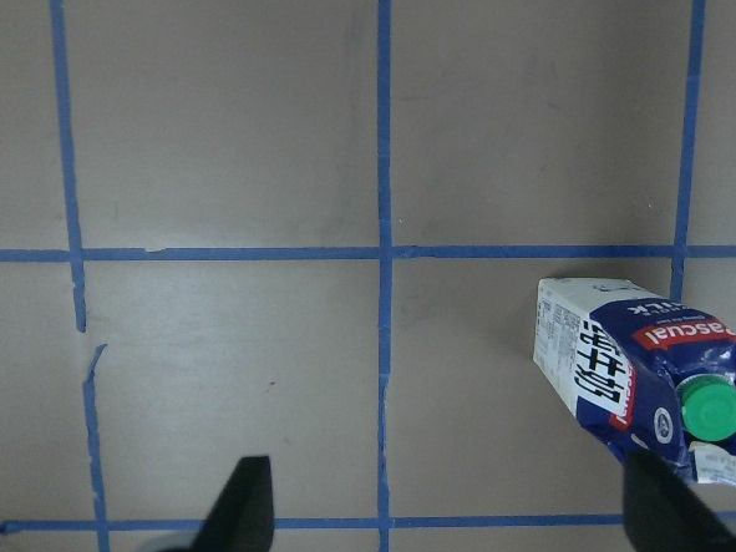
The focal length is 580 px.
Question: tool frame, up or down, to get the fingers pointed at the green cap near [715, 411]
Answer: Down

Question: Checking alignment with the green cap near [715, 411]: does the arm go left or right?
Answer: Right

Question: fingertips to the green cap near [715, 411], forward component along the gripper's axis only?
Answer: 123 millimeters

